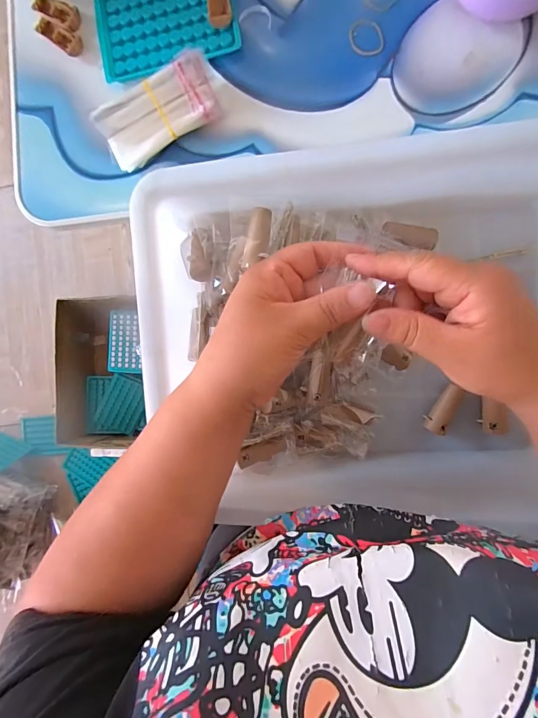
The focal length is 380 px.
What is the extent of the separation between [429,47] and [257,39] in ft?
0.504

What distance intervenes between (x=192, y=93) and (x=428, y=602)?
16.57 inches

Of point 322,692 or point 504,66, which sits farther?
point 504,66

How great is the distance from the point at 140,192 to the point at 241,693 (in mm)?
326

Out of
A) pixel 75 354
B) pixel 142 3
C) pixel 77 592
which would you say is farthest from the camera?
pixel 75 354

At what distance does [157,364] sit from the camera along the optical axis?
31.6 centimetres

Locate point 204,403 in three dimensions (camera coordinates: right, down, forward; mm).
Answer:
(-38, 26, 225)

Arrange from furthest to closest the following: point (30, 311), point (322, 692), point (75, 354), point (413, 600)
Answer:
point (30, 311)
point (75, 354)
point (413, 600)
point (322, 692)

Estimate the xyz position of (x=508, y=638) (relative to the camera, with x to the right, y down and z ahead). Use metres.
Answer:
(0.111, 0.129, 0.176)

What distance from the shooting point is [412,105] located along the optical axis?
0.329 m

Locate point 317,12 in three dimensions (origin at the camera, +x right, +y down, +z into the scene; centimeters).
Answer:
(4.5, -31.5, 34.3)

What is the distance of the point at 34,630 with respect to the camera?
235 millimetres

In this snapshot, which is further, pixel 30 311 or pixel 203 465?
pixel 30 311

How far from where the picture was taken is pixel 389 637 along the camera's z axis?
0.189 m

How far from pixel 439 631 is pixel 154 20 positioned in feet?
1.728

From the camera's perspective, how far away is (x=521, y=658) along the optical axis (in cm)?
17.1

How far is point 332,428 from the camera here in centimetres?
38.1

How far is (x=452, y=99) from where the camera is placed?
325mm

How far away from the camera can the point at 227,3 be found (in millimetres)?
345

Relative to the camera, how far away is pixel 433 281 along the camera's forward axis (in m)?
0.211

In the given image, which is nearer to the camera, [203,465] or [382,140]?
[203,465]

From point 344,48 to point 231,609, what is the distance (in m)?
0.443

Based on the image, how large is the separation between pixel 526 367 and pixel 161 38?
42.4 centimetres
